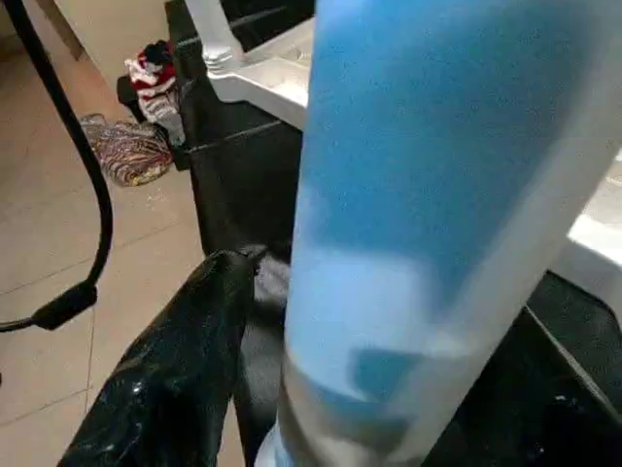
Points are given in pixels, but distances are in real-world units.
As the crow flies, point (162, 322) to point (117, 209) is 117 centimeters.
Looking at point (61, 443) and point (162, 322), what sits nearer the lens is point (162, 322).
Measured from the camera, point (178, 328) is 6 centimeters away.
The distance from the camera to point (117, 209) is 110 centimeters.
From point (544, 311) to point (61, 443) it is 80 centimeters.
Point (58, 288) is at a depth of 92 centimeters.
